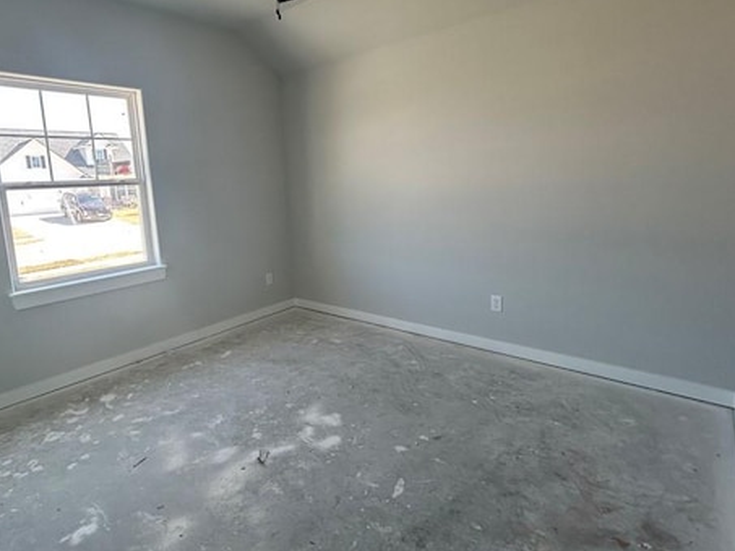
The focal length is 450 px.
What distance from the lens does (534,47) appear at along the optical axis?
2.97m

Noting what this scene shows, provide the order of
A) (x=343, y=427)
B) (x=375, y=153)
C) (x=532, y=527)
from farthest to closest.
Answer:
(x=375, y=153), (x=343, y=427), (x=532, y=527)

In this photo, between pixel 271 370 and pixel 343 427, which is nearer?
pixel 343 427

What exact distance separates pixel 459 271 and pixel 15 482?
9.92ft

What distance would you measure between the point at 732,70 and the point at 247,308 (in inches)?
150

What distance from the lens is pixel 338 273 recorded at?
439 cm

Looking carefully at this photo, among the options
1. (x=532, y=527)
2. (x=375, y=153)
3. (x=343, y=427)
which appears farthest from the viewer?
(x=375, y=153)

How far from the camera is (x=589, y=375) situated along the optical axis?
3.18 meters

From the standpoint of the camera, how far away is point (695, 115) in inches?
102

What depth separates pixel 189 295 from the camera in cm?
374

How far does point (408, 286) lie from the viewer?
12.9 feet

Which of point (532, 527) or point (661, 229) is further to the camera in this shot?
point (661, 229)

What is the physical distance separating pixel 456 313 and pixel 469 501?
1.85 meters

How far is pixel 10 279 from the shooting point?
8.71 ft

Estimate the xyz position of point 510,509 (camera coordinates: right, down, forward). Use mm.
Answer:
(562, 937, 1972)

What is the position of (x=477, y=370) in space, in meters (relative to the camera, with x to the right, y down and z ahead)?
(0.74, 0.64, 3.26)

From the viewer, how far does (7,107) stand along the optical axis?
255cm

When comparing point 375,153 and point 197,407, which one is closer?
point 197,407

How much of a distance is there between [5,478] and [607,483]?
108 inches

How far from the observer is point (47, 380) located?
9.52 ft

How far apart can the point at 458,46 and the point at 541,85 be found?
2.23ft

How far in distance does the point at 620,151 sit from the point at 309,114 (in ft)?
8.49

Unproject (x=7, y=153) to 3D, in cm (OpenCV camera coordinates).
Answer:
(-226, -77, 258)
